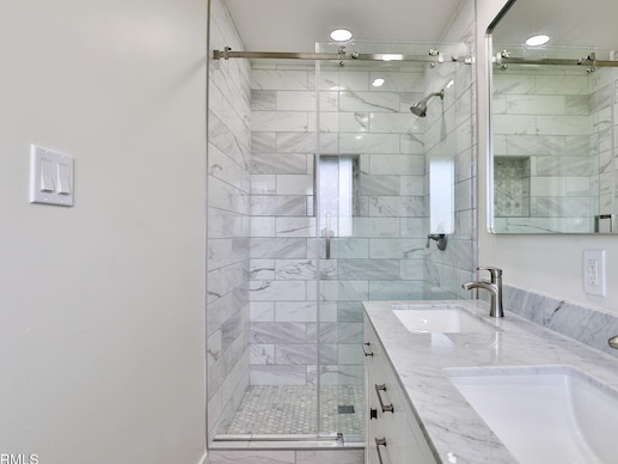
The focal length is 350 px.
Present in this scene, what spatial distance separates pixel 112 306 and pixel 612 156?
1399mm

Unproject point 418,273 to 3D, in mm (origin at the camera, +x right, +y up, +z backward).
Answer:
(649, -241, -1996)

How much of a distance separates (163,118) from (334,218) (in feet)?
3.48

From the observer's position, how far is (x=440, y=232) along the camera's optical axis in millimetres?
1972

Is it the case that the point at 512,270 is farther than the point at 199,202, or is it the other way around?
the point at 199,202

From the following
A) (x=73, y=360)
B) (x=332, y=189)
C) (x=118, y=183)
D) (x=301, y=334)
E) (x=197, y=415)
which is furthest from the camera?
(x=301, y=334)

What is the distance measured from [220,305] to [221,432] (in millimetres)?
695

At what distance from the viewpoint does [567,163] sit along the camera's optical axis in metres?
1.05

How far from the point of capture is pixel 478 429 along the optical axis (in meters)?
0.55

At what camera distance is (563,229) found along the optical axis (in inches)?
41.7

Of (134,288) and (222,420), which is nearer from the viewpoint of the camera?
(134,288)

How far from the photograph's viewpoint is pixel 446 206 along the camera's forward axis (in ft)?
6.45

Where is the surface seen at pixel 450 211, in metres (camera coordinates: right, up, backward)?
(0.82, 0.12, -1.95)

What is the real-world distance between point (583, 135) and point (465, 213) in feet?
2.85

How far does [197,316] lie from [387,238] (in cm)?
111

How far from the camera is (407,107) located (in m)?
2.04

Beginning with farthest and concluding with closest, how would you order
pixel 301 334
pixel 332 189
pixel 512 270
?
pixel 301 334 → pixel 332 189 → pixel 512 270

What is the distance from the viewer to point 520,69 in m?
1.31

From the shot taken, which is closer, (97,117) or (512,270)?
(97,117)

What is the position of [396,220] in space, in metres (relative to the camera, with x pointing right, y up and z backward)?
(0.52, 0.07, -2.02)

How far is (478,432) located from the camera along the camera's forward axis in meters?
0.55

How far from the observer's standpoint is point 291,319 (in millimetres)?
2803

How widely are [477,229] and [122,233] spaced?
1.54 metres
